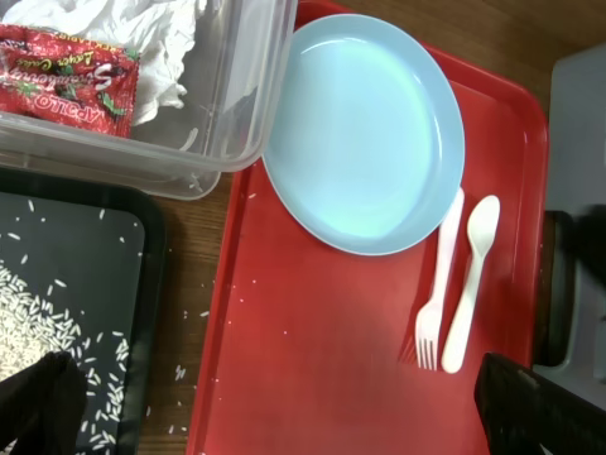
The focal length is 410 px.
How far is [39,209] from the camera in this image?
0.237 m

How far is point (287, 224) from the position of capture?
0.304 metres

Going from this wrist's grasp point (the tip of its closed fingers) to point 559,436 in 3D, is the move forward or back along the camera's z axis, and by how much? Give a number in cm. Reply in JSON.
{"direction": "back", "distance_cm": 2.6}

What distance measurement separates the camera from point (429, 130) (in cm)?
35.4

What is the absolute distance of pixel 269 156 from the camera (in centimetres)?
29.0

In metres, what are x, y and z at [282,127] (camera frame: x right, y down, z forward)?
(-0.016, -0.074, 0.303)

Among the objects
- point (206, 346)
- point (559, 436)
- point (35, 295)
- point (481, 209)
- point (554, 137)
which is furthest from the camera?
point (554, 137)

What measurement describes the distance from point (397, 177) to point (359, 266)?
8.0 cm

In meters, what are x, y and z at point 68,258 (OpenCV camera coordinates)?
(-0.144, 0.019, 0.243)

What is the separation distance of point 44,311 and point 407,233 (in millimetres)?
261

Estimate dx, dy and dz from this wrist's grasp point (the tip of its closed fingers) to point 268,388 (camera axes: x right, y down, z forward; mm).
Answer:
(-19, 81, 196)

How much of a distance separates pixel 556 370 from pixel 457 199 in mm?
189

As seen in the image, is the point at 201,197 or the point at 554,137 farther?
the point at 554,137

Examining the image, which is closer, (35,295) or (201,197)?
(35,295)

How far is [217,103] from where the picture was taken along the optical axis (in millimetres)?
278

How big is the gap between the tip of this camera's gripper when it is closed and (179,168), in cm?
12.9

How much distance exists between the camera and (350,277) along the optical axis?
1.062 ft

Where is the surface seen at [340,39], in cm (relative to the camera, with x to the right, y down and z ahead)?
(2.9, -14.8, 32.4)

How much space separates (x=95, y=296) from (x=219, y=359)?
0.091 metres

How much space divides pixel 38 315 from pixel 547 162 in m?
0.444

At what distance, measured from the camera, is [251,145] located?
18.9 cm

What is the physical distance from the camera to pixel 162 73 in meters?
0.249

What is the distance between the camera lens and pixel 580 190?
39.7cm

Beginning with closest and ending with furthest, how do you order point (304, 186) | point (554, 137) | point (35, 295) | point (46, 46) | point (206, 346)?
1. point (46, 46)
2. point (35, 295)
3. point (206, 346)
4. point (304, 186)
5. point (554, 137)

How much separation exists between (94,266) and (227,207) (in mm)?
95

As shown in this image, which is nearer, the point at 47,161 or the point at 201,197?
the point at 47,161

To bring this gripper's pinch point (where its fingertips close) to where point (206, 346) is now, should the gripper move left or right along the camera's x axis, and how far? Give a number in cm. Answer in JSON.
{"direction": "left", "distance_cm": 5.9}
